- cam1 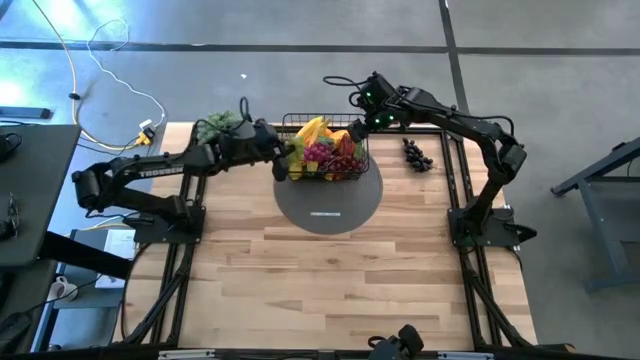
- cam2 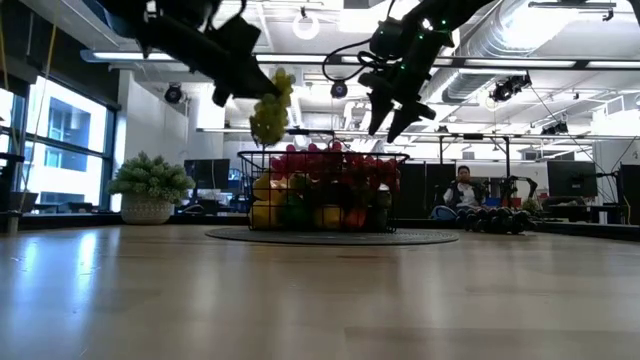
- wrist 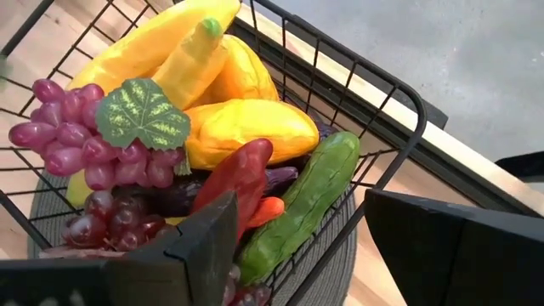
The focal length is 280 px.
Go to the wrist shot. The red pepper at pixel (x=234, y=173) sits 173 millimetres from the camera.
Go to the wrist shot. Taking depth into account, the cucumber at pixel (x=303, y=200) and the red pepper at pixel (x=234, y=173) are 54 millimetres apart.
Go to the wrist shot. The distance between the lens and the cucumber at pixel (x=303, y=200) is 195 millimetres.
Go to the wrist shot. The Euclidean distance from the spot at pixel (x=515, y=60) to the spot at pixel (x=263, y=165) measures 1375 millimetres.
